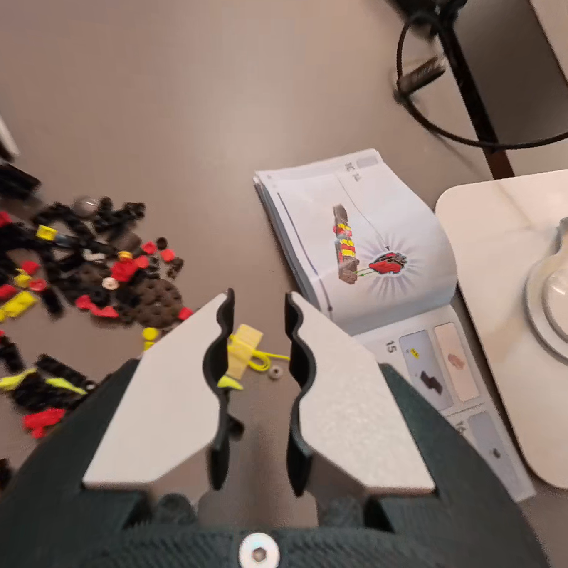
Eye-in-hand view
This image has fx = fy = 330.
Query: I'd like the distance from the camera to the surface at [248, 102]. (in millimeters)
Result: Roughly 280 mm.
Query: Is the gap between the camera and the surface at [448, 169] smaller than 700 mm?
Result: yes
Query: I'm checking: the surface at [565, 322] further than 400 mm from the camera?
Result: no
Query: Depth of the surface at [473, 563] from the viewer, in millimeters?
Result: That's 50 mm.
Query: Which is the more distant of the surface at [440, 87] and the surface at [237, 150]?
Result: The surface at [440, 87] is the farther one.
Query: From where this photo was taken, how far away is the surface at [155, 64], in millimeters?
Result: 274 mm.
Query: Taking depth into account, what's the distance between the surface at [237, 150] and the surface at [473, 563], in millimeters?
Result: The distance is about 265 mm.
